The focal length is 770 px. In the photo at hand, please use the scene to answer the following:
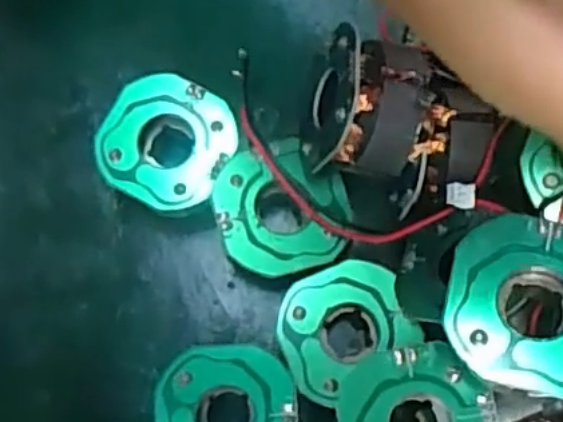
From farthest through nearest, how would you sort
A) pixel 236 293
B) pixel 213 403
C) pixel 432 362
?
1. pixel 236 293
2. pixel 213 403
3. pixel 432 362

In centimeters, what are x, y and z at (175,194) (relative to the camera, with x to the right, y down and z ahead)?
(-2.4, -0.4, 17.5)

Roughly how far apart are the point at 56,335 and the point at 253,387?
0.055 metres

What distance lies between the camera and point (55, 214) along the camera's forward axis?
0.643ft

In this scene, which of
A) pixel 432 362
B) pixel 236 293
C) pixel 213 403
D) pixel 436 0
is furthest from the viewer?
pixel 236 293

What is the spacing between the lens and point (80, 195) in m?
0.197

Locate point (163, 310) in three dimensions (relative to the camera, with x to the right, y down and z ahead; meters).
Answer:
(-0.029, 0.025, 0.191)

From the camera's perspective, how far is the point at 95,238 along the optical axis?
19.5 cm

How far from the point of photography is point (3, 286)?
0.191 meters

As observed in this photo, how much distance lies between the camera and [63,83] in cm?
20.5

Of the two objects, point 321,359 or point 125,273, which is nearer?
point 321,359

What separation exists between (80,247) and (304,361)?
0.216 ft

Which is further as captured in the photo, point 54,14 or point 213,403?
point 54,14

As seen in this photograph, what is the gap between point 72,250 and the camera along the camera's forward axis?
0.194m

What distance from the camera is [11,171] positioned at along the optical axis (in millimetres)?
198

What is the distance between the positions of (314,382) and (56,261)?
0.240ft

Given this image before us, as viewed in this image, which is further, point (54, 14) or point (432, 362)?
point (54, 14)

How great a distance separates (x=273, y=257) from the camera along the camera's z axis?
0.560ft

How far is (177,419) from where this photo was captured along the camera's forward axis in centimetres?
16.5

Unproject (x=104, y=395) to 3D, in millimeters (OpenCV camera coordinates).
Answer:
(-43, 45, 186)

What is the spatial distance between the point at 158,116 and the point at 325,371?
7.0 cm

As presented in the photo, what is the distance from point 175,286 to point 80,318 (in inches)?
0.96

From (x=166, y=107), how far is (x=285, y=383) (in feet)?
0.226
